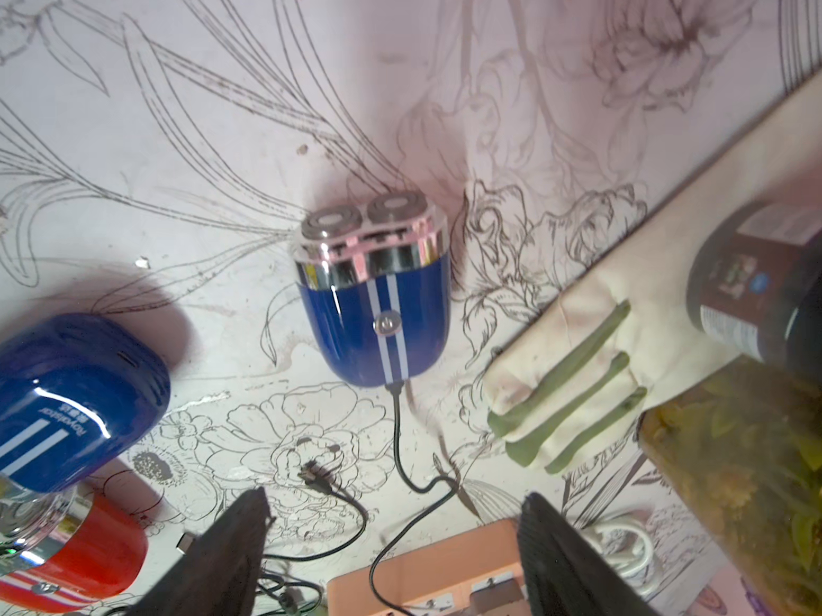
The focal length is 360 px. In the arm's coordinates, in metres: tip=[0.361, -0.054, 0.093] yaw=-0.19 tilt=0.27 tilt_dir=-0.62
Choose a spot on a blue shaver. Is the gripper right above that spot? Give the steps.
Blue shaver: at (374, 254)
Spot straight below the gripper: (361, 370)
Gap right in the picture ≈ 0.007 m
Gap up in the picture ≈ 0.045 m
Picture right, in the arm's axes = (cos(yaw), sin(yaw)) = (cos(-0.19), sin(-0.19)) = (0.982, -0.189)
Picture up, in the arm's axes = (-sin(yaw), cos(yaw)) = (0.189, 0.982)
Move = gap right · picture right + gap up · picture up = 0.007 · (0.982, -0.189) + 0.045 · (0.189, 0.982) = (0.015, 0.043) m
Target = tip + move = (0.361, -0.054) + (0.015, 0.043) = (0.376, -0.011) m
Distance to move = √(0.015² + 0.043²) = 0.046 m
Lined up (within 0.02 m)? 0.046 ≥ 0.02, so no
